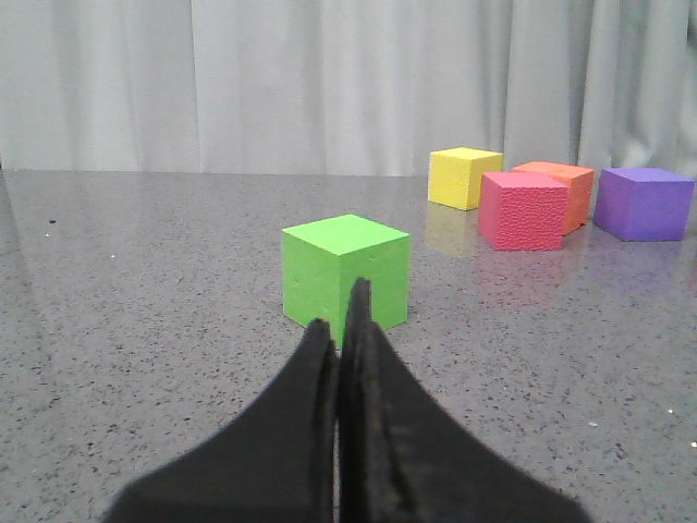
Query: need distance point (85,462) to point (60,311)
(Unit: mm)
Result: 162
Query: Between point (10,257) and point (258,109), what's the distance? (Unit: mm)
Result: 392
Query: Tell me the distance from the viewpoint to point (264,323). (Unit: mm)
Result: 352
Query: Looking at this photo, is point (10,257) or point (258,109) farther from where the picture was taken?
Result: point (258,109)
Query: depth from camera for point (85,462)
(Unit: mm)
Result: 232
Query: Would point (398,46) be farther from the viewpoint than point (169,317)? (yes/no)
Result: yes
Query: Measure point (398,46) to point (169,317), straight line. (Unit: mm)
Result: 514
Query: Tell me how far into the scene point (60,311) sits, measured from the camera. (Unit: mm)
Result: 364
